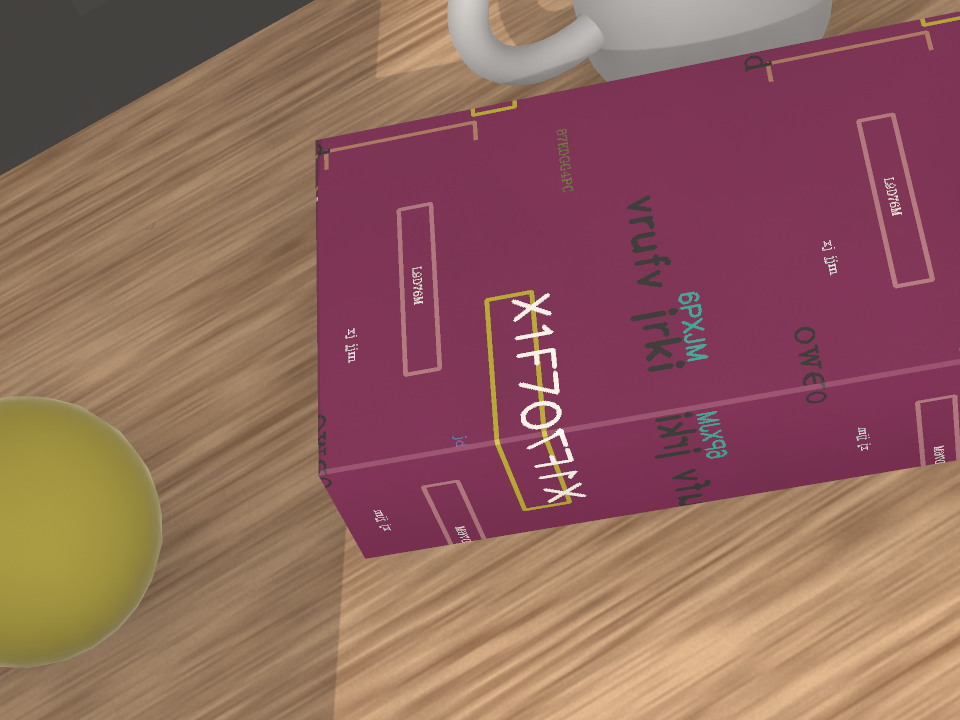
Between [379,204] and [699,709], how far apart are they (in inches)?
5.47

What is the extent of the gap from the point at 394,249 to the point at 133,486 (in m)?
0.080

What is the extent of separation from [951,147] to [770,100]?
4.4cm

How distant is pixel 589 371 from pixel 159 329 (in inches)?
5.38

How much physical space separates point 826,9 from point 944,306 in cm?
12.8

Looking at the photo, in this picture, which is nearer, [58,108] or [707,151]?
[707,151]

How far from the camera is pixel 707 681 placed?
1.386ft

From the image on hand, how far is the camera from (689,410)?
41.6 cm

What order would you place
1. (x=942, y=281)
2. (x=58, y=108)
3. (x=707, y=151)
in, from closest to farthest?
(x=942, y=281), (x=707, y=151), (x=58, y=108)

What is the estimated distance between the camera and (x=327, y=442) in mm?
432

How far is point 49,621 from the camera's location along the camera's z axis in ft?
1.403

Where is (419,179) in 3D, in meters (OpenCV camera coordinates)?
(-0.014, -0.043, 0.469)

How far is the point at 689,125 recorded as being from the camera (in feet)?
1.508

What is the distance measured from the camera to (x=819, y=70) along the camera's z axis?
46.0 cm

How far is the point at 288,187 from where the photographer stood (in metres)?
0.531

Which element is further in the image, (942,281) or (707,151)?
(707,151)

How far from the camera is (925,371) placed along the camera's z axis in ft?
1.343

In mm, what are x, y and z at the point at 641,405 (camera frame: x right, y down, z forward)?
(34, 10, 419)

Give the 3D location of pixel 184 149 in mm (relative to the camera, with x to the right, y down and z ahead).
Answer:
(-81, -58, 547)

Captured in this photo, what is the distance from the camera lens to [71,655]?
1.454 feet

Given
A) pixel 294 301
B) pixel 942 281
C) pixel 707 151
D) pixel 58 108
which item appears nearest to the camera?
pixel 942 281

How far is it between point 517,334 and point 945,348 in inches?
3.61

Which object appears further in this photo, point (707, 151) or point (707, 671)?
point (707, 151)
